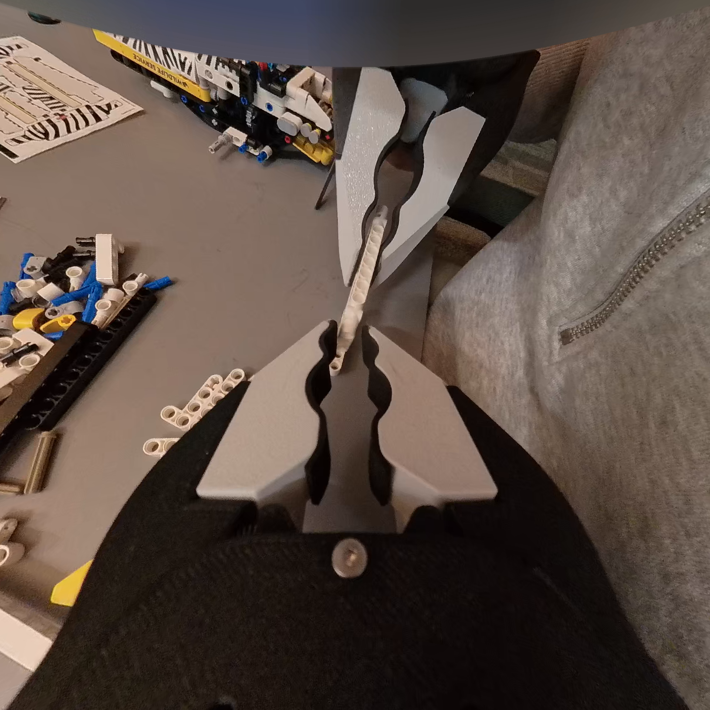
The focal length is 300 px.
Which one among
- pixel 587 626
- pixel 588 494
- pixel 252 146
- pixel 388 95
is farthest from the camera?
pixel 252 146

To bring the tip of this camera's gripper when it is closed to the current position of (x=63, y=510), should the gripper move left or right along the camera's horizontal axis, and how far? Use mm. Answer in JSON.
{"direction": "left", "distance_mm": 125}

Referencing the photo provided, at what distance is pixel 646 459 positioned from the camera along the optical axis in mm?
91

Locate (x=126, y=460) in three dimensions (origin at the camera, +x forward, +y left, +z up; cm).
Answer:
(14.0, 10.8, -5.0)

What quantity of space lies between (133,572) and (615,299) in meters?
0.169

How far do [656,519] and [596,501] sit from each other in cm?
2.1

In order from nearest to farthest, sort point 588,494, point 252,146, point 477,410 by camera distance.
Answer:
point 477,410, point 588,494, point 252,146

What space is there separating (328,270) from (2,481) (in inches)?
7.77

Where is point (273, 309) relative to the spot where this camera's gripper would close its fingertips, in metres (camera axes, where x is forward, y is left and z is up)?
(0.041, 0.053, 0.015)

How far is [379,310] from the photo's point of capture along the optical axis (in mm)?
210

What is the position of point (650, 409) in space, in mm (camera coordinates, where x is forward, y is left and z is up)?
(95, -94, -17)

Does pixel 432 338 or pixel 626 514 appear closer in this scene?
pixel 626 514

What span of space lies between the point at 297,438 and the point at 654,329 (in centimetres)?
12.3

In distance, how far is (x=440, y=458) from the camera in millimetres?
72

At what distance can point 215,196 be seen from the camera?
0.227 m

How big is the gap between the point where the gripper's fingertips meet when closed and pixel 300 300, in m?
0.064

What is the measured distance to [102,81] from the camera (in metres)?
0.260

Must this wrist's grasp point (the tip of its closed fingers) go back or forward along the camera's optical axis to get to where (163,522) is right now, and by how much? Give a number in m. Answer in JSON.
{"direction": "back", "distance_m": 0.094}

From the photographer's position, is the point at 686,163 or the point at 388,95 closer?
the point at 686,163

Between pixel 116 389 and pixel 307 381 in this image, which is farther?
pixel 116 389

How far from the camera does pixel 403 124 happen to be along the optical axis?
0.477 feet

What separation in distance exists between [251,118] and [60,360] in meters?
0.219

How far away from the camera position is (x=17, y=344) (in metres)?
0.147

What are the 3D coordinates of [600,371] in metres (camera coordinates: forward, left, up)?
(0.117, -0.097, -0.006)

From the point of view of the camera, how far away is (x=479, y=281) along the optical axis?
214 mm

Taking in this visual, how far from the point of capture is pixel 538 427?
0.145 meters

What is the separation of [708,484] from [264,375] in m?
0.125
